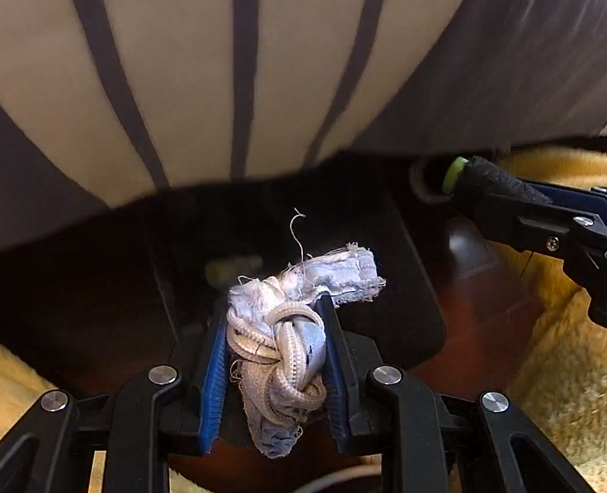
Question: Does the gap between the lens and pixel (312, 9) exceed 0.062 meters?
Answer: yep

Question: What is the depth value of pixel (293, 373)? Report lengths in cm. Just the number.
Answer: 9.1

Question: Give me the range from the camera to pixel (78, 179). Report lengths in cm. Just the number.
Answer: 16.7

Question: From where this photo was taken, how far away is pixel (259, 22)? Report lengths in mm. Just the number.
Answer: 113

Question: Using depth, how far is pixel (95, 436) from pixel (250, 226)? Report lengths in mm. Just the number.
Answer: 400

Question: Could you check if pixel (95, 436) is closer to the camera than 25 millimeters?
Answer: nope

